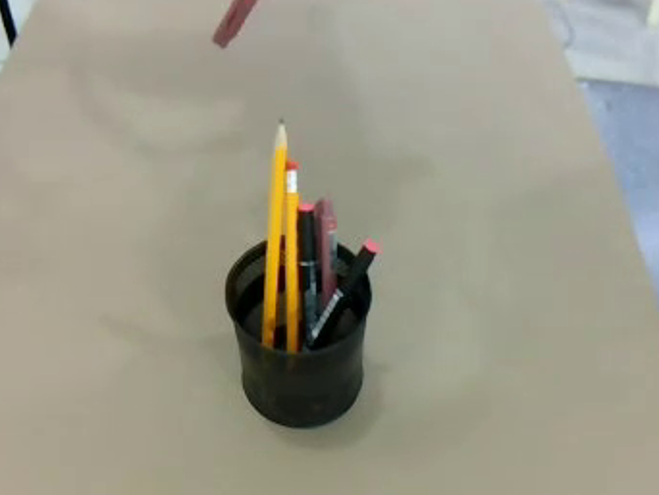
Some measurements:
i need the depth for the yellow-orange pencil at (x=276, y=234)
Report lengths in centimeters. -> 41
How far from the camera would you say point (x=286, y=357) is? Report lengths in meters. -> 0.38
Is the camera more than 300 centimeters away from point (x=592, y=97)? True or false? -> False
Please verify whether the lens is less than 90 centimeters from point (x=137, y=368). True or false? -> True
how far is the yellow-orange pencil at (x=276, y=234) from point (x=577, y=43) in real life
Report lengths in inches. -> 92
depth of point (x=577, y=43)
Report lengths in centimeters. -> 240
